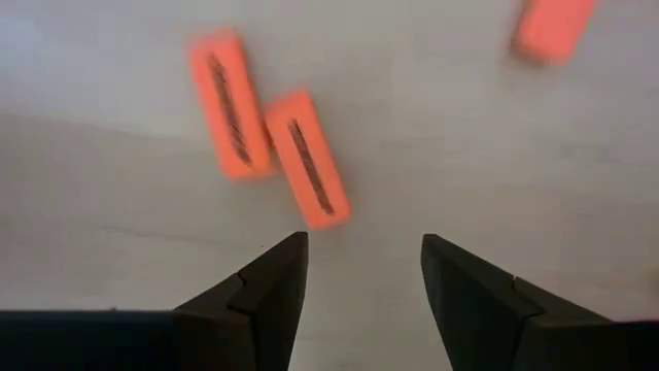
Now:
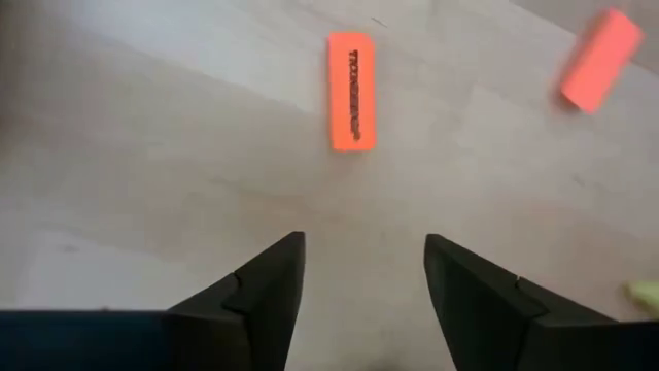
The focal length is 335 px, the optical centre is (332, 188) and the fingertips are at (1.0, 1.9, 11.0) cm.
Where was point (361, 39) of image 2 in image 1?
[221, 38]
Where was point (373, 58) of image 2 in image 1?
[243, 55]
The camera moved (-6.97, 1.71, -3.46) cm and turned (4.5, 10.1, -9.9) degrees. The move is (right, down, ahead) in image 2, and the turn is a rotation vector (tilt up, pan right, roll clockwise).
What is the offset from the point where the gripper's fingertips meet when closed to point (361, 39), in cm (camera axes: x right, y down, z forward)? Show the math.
In image 1: (221, 38)
Lens distortion: small
Corrected for the turn = (221, 38) rotated by (-4.5, -10.1, 9.9) degrees = (183, 37)
Disparity in x = 183 − 361 = -178 px
Pixels from centre = 183 − 332 = -149 px
Depth = (focal length × move right − pixels from centre × move ahead) ÷ disparity = (335 × (-6.97) − (-149) × (-3.46)) ÷ (-178) = (-2334.95 − 515.54) ÷ (-178) = -2850.49 ÷ (-178) = 16.0 cm
Right of the camera = (x − centre x) × depth ÷ focal length = (361 − 332) × 16.0 ÷ 335 = 1.4 cm
Down from the camera = (y − centre y) × depth ÷ focal length = (39 − 188) × 16.0 ÷ 335 = -7.1 cm
From the fingertips = (right, down, depth) − fingertips = (1.4, -7.1, 16.0) − (1.0, 1.9, 11.0) = (0.4, -9.0, 5.0) cm
Would closing now pinch that exact spot? no
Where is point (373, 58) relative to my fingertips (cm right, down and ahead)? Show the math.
In image 1: (243, 55)
Lens distortion: small
Corrected for the turn = (243, 55) rotated by (-4.5, -10.1, 9.9) degrees = (203, 59)
Disparity in x = 203 − 373 = -170 px
Pixels from centre = 203 − 332 = -129 px
Depth = (focal length × move right − pixels from centre × move ahead) ÷ disparity = (335 × (-6.97) − (-129) × (-3.46)) ÷ (-170) = (-2334.95 − 446.34) ÷ (-170) = -2781.29 ÷ (-170) = 16.4 cm
Right of the camera = (x − centre x) × depth ÷ focal length = (373 − 332) × 16.4 ÷ 335 = 2.0 cm
Down from the camera = (y − centre y) × depth ÷ focal length = (58 − 188) × 16.4 ÷ 335 = -6.4 cm
From the fingertips = (right, down, depth) − fingertips = (2.0, -6.4, 16.4) − (1.0, 1.9, 11.0) = (1.0, -8.3, 5.4) cm
Would closing now pinch that exact spot? no
